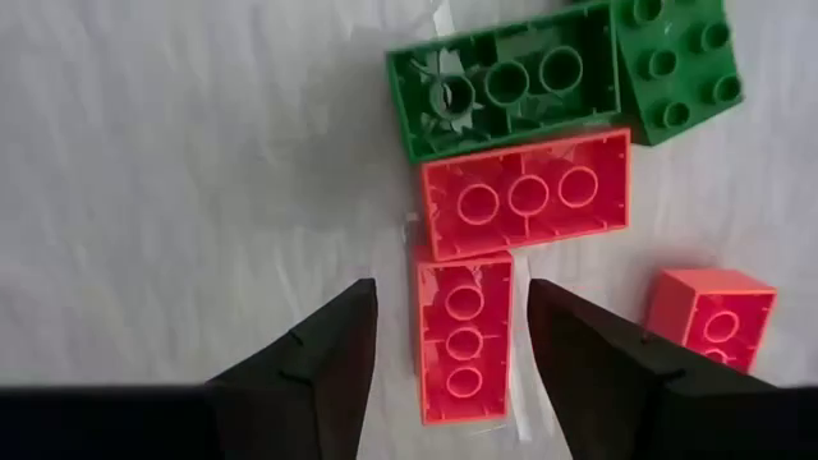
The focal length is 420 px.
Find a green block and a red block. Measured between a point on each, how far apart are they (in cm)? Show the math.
Green block: at (680, 78), depth ≈ 12.3 cm
Red block: at (532, 193), depth ≈ 12.5 cm
Gap across the image ≈ 5.6 cm
Depth gap = 12.5 - 12.3 = 0.2 cm
Total distance = sqrt(gap across the image^2 + depth gap^2) = sqrt(5.6^2 + 0.2^2) = 5.6 cm
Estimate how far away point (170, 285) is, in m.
0.153
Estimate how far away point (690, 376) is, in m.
0.060
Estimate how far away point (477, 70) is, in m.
0.116
